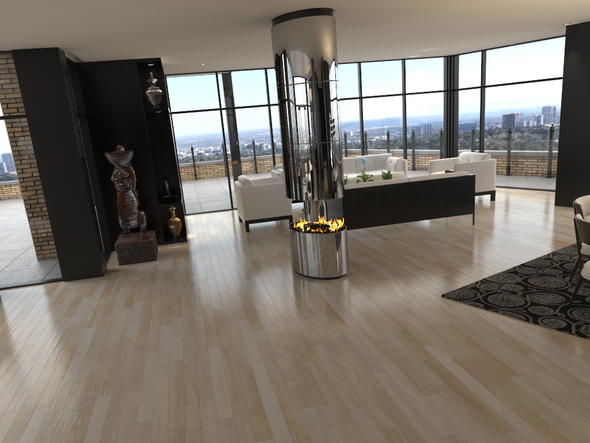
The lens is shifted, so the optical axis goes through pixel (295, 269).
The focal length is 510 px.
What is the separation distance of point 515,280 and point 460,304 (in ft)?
2.74

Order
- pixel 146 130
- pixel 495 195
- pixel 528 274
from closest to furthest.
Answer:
pixel 528 274
pixel 146 130
pixel 495 195

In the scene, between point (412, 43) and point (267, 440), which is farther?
point (412, 43)

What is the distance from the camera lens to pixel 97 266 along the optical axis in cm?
651

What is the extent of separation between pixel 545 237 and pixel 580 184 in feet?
6.93

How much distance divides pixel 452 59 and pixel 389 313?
8.28m

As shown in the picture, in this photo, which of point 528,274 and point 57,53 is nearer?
point 528,274

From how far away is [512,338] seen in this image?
3906 millimetres

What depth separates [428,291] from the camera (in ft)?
16.6

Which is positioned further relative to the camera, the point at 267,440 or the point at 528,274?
the point at 528,274

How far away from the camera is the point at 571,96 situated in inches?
308

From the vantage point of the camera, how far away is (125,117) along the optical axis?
745 centimetres

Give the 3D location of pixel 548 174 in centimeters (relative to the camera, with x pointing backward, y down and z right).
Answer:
(-973, -183, 486)

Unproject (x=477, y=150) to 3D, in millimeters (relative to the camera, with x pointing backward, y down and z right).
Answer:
(-10920, -2574, 3915)

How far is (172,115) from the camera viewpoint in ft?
32.9

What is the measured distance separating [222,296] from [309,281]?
0.98 meters

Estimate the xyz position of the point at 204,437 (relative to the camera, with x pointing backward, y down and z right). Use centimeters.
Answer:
(-301, 99, -54)

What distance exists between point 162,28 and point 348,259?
313 cm

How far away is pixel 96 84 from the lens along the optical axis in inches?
285

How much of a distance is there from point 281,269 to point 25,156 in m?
3.35

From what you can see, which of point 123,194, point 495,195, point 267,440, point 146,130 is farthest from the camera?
point 495,195

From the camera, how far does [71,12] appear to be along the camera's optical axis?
4202 mm

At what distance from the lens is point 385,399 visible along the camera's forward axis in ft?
10.6
